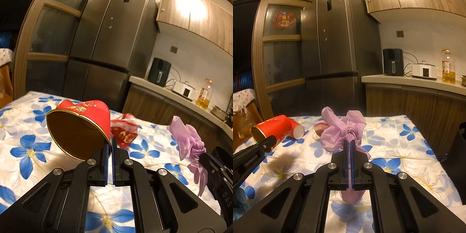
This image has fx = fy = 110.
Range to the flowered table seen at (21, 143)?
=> 16.5 cm
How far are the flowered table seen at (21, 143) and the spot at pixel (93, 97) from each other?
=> 86.7 cm
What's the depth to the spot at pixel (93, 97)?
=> 99.9 cm
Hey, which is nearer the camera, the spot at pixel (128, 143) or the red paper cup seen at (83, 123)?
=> the red paper cup seen at (83, 123)
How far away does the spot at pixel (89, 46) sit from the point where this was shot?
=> 86.3 cm
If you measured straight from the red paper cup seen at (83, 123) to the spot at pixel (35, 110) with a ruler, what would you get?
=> 24.7 cm
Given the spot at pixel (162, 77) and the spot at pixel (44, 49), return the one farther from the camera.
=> the spot at pixel (162, 77)
